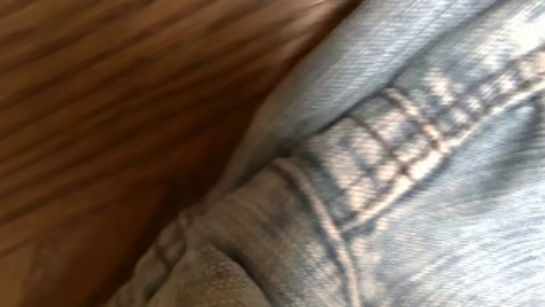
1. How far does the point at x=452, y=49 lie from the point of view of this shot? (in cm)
Depth: 10.3cm.
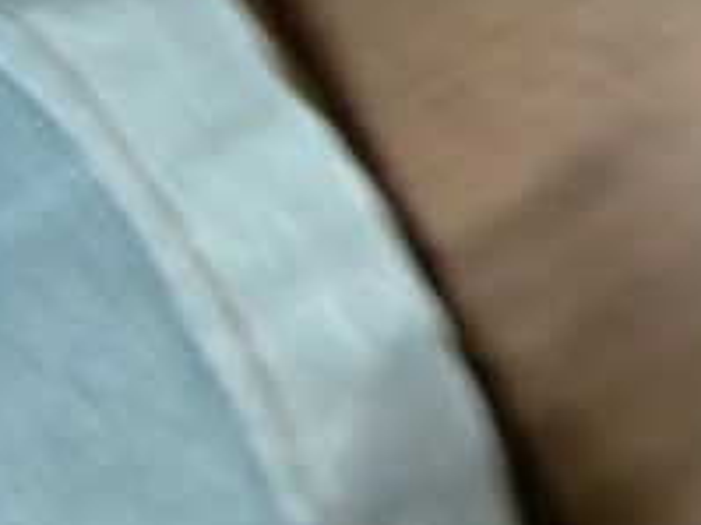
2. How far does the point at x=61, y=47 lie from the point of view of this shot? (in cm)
Depth: 16.6cm.
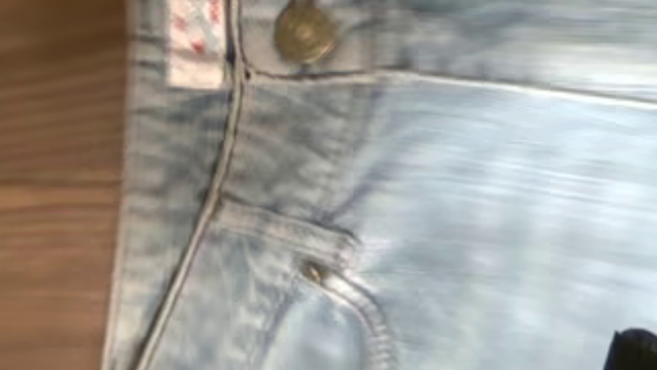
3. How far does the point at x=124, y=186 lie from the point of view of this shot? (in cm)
Depth: 23.2cm.
